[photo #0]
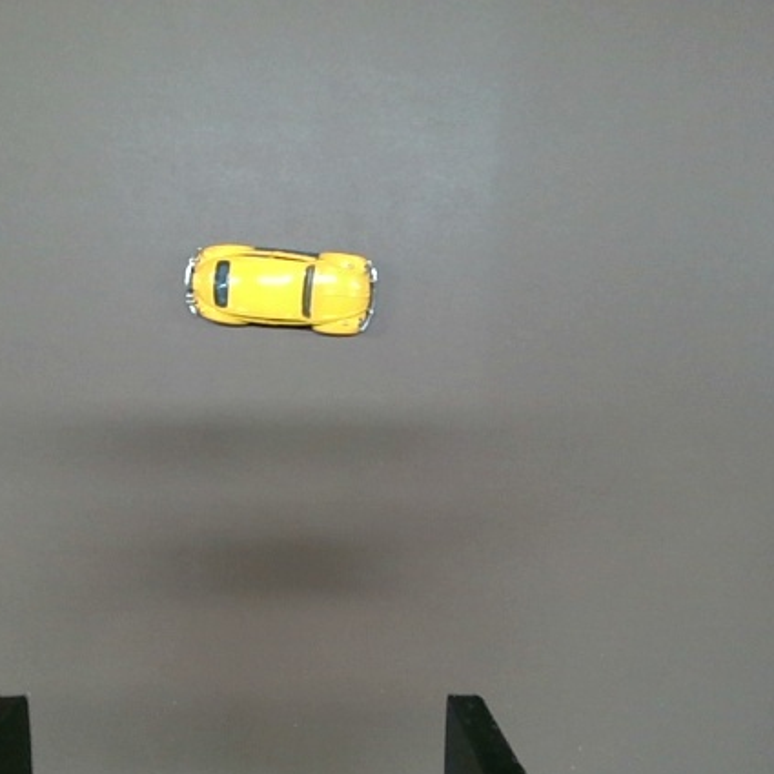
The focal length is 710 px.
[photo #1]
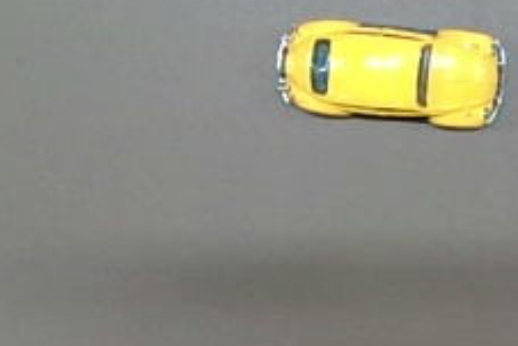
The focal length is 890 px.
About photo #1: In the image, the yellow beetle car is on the right.
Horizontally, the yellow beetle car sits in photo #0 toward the left.
